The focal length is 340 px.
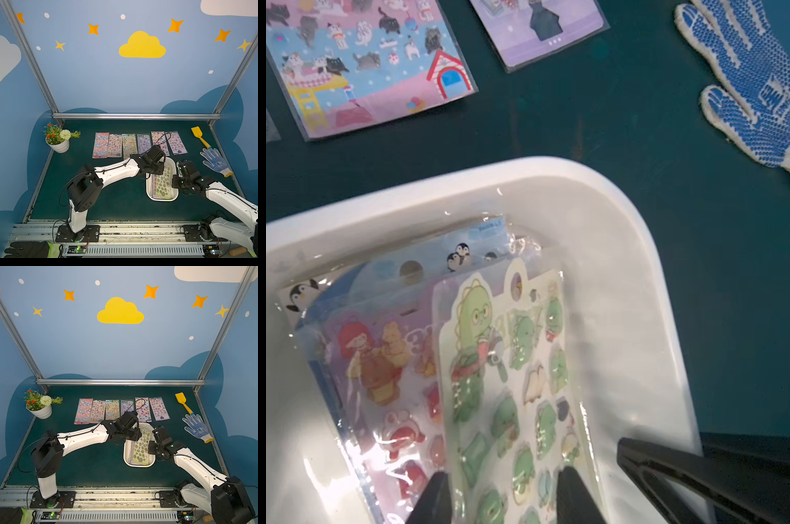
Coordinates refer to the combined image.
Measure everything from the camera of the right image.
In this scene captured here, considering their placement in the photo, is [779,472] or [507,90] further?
[507,90]

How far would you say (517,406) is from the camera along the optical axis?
143 millimetres

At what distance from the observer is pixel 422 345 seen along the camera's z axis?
125 mm

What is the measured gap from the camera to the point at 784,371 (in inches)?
13.21

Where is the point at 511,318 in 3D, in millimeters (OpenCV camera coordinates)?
(-7, 22, 139)

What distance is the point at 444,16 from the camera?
20.7 centimetres

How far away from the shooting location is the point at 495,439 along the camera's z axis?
13.3 centimetres

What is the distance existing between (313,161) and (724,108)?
1.087 feet

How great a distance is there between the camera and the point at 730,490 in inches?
5.32

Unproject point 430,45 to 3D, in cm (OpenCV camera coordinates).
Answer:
(-5.6, -11.6, 19.9)

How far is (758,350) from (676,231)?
5.28 inches

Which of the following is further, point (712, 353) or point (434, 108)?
point (712, 353)

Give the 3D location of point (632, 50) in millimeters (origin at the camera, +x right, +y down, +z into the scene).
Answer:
(79, -153, 280)

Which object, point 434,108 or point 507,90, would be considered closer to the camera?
point 434,108

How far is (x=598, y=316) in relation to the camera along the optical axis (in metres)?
0.17

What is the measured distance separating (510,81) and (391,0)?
7.7 centimetres

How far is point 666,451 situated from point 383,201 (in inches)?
6.00

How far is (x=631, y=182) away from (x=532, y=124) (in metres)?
0.09

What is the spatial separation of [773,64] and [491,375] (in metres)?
0.42

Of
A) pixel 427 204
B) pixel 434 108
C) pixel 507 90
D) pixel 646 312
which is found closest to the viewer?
pixel 427 204

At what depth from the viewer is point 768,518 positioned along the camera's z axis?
0.413 feet

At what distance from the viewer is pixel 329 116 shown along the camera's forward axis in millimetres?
170

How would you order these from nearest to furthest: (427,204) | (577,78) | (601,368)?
(427,204)
(601,368)
(577,78)
